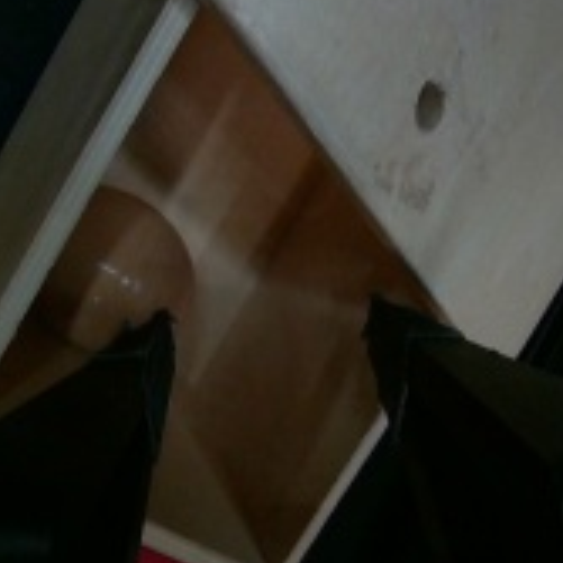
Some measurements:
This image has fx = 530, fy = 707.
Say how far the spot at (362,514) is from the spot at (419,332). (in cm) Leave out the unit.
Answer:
23.8
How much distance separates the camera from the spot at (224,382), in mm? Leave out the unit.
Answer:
238
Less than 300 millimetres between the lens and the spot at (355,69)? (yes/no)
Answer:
Yes
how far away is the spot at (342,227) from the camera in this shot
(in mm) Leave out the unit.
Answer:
223
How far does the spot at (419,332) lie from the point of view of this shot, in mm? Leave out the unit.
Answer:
119
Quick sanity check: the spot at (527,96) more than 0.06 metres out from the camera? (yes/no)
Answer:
Yes
